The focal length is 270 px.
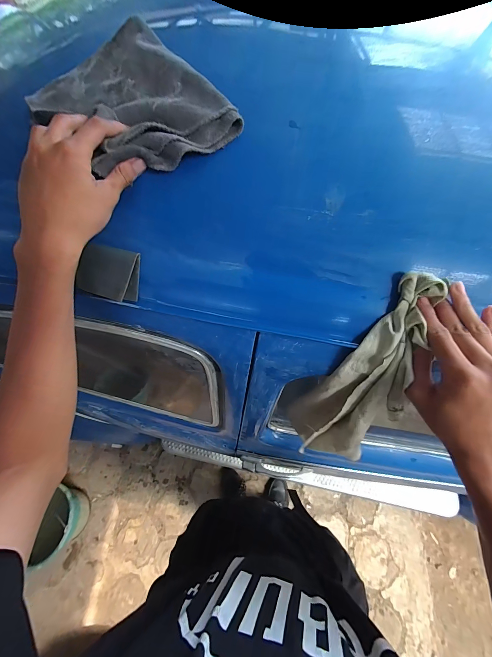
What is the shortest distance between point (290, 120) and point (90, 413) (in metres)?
0.775

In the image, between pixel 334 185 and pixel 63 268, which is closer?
pixel 63 268

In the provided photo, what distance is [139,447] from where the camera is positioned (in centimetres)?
139.8

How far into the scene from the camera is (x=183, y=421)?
0.611m

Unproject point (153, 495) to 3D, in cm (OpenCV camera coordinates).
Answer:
(-45.0, 80.9, 129.5)

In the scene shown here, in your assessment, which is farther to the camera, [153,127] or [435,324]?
[153,127]

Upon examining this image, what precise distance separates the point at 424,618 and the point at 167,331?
165.5 centimetres

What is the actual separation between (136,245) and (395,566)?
63.59 inches

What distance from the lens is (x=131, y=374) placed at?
1.444 meters

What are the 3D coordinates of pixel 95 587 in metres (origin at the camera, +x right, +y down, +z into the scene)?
(-0.651, 1.115, 1.151)

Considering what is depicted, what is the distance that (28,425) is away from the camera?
0.269 m

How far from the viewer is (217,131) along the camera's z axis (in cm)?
28.6

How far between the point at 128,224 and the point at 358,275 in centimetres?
25.6

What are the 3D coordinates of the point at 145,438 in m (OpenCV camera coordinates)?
(-0.531, 0.581, 1.412)

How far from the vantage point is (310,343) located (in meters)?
0.311

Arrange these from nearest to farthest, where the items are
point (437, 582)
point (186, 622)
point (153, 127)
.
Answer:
point (186, 622), point (153, 127), point (437, 582)

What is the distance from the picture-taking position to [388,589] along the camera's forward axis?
1136mm

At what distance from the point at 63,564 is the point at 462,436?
1.679 metres

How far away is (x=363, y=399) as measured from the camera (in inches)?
12.63

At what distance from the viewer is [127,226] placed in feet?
0.972

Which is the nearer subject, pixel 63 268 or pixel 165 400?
pixel 63 268

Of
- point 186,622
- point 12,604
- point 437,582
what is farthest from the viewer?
point 437,582

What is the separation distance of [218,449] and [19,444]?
0.473m
